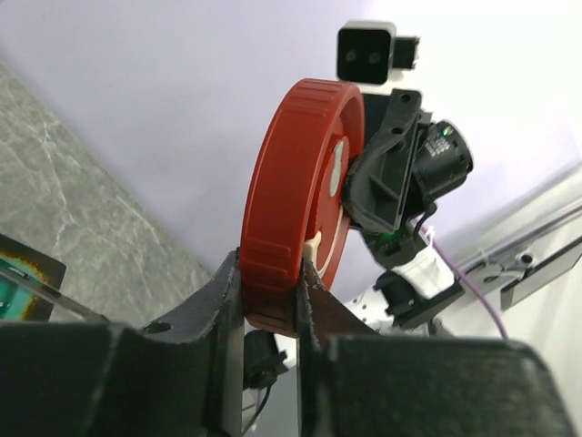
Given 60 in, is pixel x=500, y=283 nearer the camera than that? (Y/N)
Y
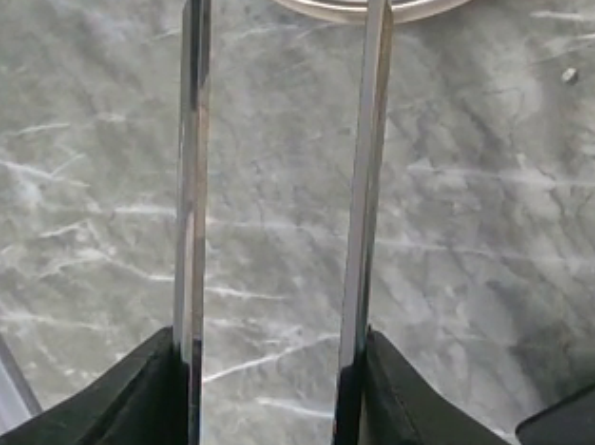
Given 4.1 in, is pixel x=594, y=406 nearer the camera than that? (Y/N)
N
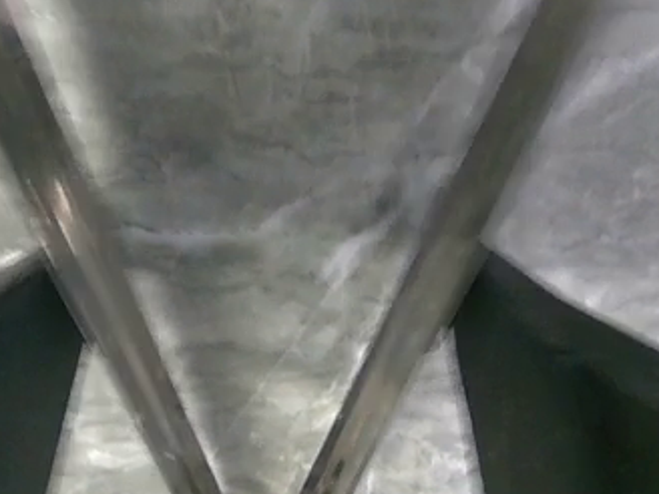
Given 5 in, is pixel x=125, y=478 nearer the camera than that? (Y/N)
N
